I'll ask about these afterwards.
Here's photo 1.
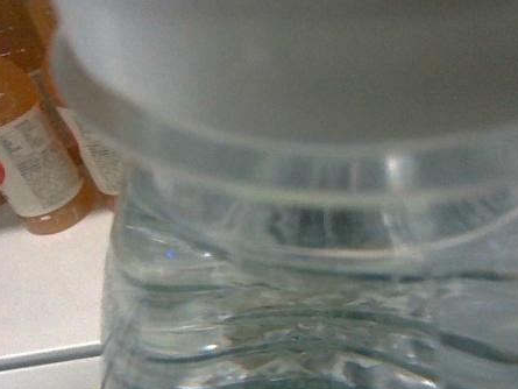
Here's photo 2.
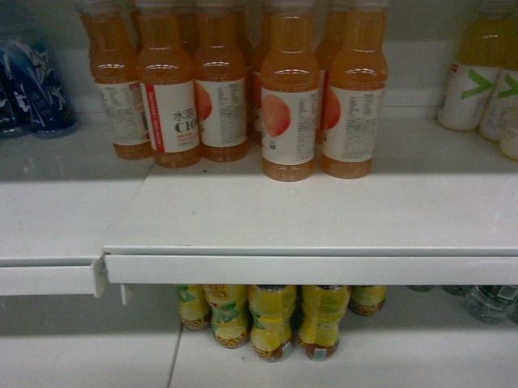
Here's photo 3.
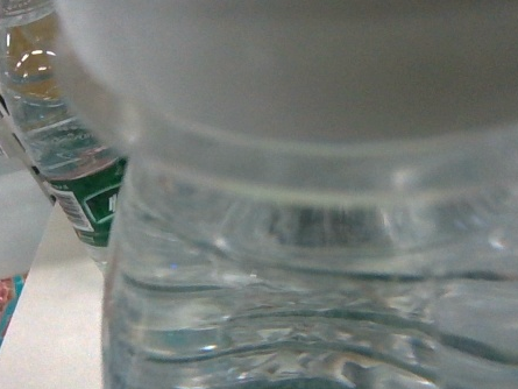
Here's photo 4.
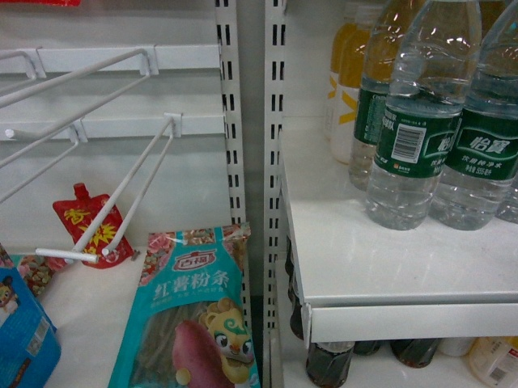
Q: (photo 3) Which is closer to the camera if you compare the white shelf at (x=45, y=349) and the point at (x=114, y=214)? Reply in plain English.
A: The nearer one is the point at (x=114, y=214).
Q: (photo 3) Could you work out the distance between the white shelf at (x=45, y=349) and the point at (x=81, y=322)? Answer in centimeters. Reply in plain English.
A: About 2.9 cm, straight-line.
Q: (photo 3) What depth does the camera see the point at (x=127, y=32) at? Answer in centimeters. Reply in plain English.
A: About 26.3 cm.
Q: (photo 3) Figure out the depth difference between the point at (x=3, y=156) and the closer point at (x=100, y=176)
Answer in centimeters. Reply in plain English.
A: It's 29.6 cm farther away.
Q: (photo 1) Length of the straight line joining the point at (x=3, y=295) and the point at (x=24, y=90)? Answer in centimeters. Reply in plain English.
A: Best guess: 15.7 cm.
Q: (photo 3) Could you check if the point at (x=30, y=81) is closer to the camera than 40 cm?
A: Yes.
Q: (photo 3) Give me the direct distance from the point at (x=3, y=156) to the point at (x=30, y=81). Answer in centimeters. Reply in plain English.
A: Approximately 37.3 cm.
